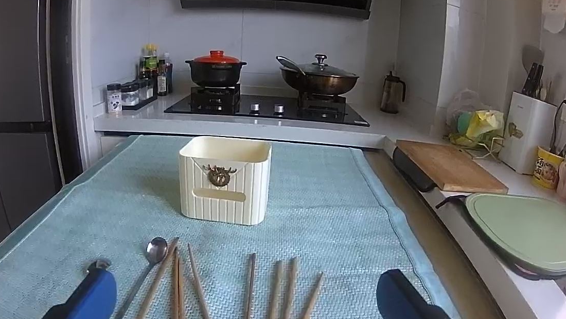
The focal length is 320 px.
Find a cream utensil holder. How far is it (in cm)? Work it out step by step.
Position in the image: (223, 174)
Edges: (179, 176), (268, 183)
Size in the image = √((268 − 179)² + (183 − 176)²) = 89 px
Actual size ≈ 16.1 cm
Distance = focal length × actual size ÷ size in the image = 320 × 16.1 ÷ 89 = 57.9 cm
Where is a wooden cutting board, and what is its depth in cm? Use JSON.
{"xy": [445, 165], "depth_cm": 69.2}
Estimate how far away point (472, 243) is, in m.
0.444
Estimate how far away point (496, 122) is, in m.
0.773
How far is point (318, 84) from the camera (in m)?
1.133
